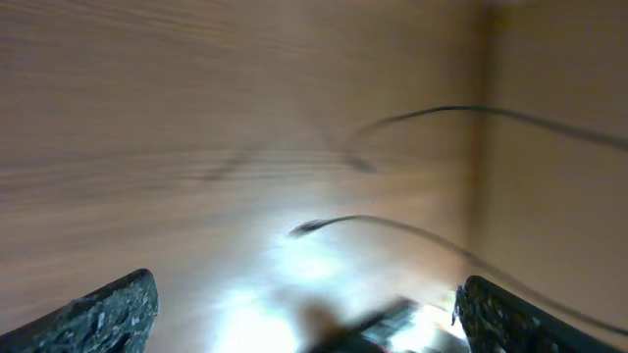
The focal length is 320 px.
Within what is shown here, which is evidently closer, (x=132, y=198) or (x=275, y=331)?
(x=132, y=198)

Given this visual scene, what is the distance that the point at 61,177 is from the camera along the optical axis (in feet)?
0.984

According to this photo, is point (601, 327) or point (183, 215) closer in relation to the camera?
point (183, 215)

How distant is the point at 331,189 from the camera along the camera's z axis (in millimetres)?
524

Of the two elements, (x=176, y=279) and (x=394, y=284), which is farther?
(x=394, y=284)

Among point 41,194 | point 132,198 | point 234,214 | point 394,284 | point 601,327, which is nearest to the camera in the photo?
point 41,194

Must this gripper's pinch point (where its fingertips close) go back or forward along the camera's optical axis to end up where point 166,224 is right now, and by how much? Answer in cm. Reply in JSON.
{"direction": "forward", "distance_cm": 27.1}

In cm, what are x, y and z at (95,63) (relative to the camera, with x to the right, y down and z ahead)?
(-21.2, -11.0, 30.5)

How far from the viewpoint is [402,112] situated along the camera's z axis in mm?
617

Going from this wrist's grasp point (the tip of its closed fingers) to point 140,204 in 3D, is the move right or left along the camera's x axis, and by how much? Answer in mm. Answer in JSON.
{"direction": "left", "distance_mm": 190}

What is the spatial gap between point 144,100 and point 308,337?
0.442 m

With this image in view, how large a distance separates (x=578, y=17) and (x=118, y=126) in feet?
3.182

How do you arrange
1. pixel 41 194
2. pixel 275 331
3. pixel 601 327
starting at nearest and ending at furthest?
pixel 41 194, pixel 275 331, pixel 601 327

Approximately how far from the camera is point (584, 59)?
734 millimetres

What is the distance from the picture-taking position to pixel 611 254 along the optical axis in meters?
0.716

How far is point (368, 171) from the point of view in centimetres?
57.7

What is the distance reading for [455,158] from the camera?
2.537 feet

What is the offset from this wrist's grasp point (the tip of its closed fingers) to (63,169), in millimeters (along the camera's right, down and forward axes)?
(-238, -41, 205)

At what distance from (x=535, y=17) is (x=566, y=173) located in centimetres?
40.3

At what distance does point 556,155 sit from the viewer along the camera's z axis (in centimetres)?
78.3

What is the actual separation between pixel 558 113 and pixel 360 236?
612 millimetres

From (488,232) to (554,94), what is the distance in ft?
1.318

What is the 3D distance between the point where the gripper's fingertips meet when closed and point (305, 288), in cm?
44.8

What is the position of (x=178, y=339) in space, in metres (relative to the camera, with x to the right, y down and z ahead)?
(-0.171, 0.203, 0.394)

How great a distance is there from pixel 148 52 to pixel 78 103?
0.281 feet

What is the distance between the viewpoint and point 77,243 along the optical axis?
1.032ft

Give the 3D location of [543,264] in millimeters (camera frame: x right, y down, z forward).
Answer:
(593, 226, 819)
